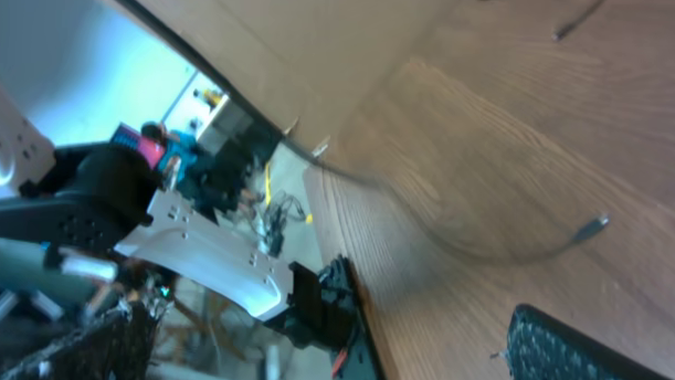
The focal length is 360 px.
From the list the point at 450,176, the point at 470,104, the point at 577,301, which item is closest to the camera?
the point at 577,301

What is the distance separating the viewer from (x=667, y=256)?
323 mm

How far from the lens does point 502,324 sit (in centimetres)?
39.9

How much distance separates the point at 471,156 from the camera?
1.855ft

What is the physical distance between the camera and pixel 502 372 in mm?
373

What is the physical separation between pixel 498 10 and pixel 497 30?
6.6 centimetres

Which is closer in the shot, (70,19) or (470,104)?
(470,104)

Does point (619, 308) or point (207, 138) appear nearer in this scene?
point (619, 308)

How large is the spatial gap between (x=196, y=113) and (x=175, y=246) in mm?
4351

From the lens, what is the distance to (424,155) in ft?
2.135

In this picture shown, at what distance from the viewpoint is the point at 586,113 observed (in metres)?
0.457

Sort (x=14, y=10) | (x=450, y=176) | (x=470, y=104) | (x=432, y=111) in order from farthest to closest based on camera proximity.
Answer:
(x=14, y=10) > (x=432, y=111) > (x=470, y=104) > (x=450, y=176)

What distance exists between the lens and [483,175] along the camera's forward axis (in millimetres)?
528

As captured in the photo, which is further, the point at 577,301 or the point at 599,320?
the point at 577,301

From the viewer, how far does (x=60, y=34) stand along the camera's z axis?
145.44 inches

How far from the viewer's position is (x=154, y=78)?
4.099 m

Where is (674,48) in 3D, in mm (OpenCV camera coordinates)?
(395, -166, 419)

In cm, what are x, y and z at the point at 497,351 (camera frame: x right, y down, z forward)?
(17.4, 17.5, 38.7)

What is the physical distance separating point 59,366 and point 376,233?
0.589m

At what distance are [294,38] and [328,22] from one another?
0.088 m

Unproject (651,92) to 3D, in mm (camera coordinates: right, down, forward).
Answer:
(361, -113, 410)

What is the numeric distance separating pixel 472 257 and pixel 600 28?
0.381m

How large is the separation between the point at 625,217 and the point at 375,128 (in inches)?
21.38
